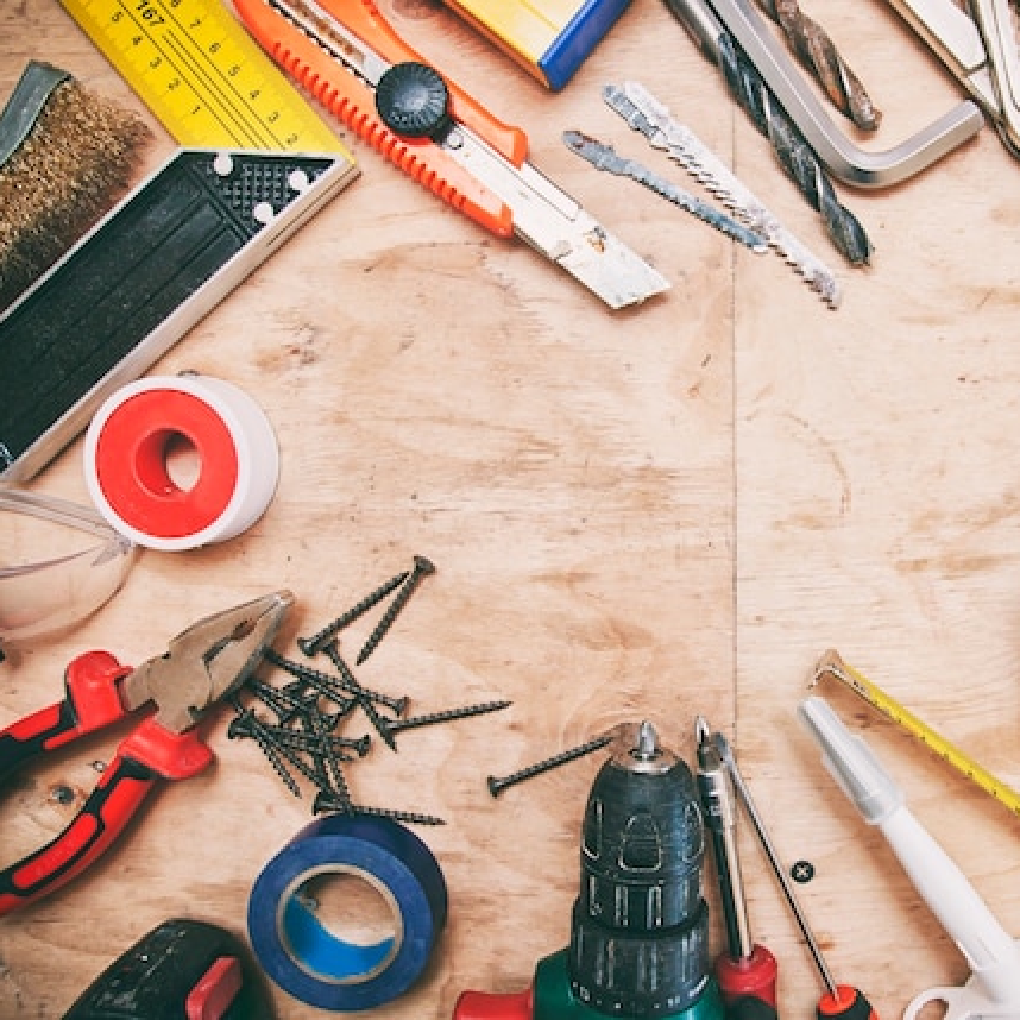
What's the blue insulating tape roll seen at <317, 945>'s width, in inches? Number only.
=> 2.2
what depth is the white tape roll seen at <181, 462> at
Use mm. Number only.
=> 403
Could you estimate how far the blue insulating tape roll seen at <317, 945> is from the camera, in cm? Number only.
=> 39.2
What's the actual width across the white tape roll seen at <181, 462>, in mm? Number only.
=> 53
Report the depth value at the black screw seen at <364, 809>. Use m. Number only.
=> 0.402
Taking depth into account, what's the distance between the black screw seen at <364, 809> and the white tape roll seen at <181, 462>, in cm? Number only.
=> 11.2
